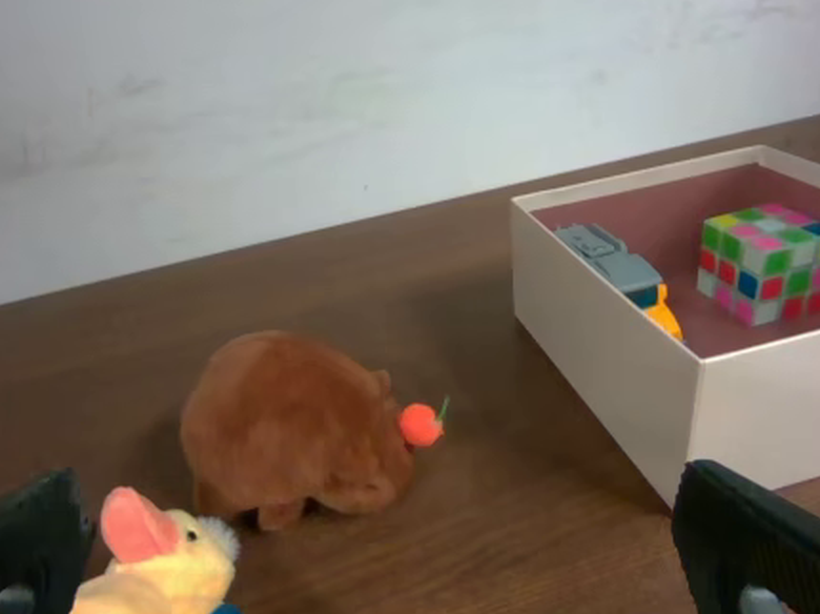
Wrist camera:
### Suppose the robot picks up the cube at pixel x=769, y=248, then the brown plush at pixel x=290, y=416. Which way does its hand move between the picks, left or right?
left

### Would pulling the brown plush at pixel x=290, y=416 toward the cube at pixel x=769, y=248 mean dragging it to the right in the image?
yes

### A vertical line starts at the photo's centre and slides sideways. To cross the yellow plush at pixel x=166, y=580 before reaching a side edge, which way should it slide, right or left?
left

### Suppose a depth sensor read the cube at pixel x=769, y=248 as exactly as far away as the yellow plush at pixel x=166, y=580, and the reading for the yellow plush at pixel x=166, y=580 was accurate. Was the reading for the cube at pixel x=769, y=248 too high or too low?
too low

